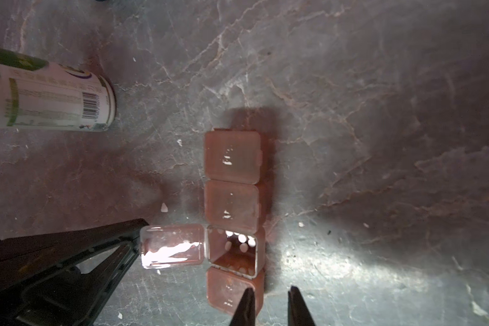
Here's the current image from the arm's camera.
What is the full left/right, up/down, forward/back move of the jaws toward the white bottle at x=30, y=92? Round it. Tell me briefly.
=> Roughly 0.16 m to the left, 0.07 m up and 0.09 m forward.
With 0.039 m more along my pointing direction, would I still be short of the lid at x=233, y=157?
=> yes
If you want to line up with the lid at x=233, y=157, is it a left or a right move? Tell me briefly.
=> Left, judging by the image.
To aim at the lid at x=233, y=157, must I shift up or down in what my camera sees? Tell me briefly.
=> I'd say up.
